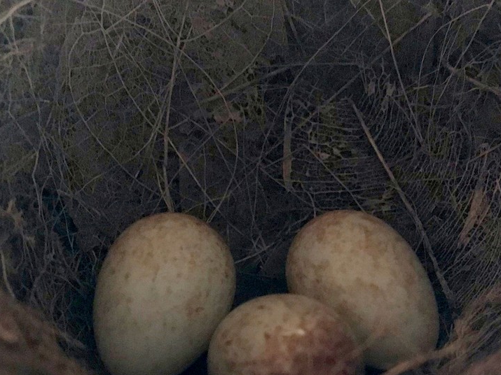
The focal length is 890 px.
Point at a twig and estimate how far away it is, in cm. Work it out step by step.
Location: (407, 206)
Edges: (349, 100), (454, 300)
Size in the image = sqrt((454 - 349)^2 + (300 - 100)^2) = 226 px
Actual size: about 2.8 cm
Depth = focal length * actual size / size in the image = 890 * 2.8 / 226 = 11.0 cm
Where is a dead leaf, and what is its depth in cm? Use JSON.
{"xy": [474, 215], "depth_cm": 10.7}
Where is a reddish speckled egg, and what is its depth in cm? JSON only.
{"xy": [160, 297], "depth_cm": 9.7}
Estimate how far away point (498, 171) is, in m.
0.11
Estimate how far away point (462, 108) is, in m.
0.11
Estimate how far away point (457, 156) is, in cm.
10.9
